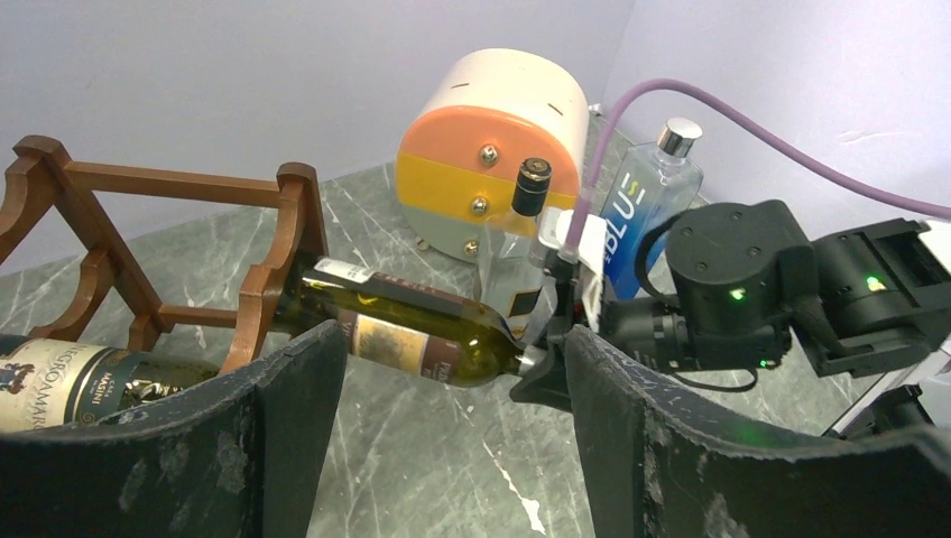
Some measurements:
Prompt: If the wine bottle located at (x=417, y=330) is pushed straight away from the blue bottle located at (x=658, y=179), which way does the wine bottle located at (x=417, y=330) slide in the image, right or left?
Response: left

Prompt: Seen from the camera, would moving rightward make the gripper's sideways miss of the blue bottle located at (x=658, y=179) worse?
Response: no

Prompt: Suppose the photo is turned upside down. Does the black cap located at (x=533, y=182) end up nearer the bottom than the wine bottle located at (x=417, y=330)?
Response: yes

Prompt: To drag the wine rack located at (x=51, y=179) away from the centre of the photo, which way should it be pulled, right or left?
Response: left

Prompt: In a list sorted by decreasing x-coordinate, would an object exactly at the image centre come after or before the wine rack located at (x=51, y=179)?
Response: before

